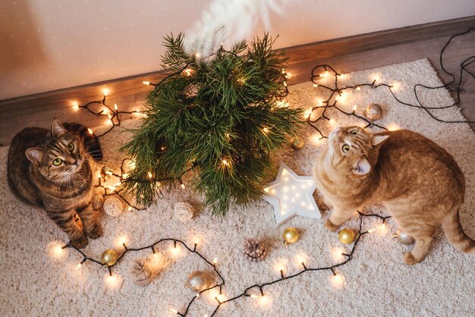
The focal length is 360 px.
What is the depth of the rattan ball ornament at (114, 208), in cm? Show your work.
Opposite edges: (103, 207), (123, 207)
Real size ≈ 7.8 cm
Apparent size = 123 − 103 = 20 px
Distance = focal length × real size / apparent size = 360 × 7.8 / 20 = 140.4 cm
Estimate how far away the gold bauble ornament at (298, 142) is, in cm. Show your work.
Opposite edges: (290, 142), (304, 142)
Real size ≈ 5.9 cm
Apparent size = 304 − 290 = 14 px
Distance = focal length × real size / apparent size = 360 × 5.9 / 14 = 151.7 cm
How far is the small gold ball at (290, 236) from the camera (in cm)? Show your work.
Opposite edges: (282, 235), (299, 235)
Real size ≈ 6.2 cm
Apparent size = 299 − 282 = 17 px
Distance = focal length × real size / apparent size = 360 × 6.2 / 17 = 131.3 cm
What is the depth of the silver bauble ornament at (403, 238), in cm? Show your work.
Opposite edges: (394, 233), (412, 243)
Real size ≈ 7.7 cm
Apparent size = √((412 − 394)² + (243 − 233)²) = 21 px
Distance = focal length × real size / apparent size = 360 × 7.7 / 21 = 132.0 cm
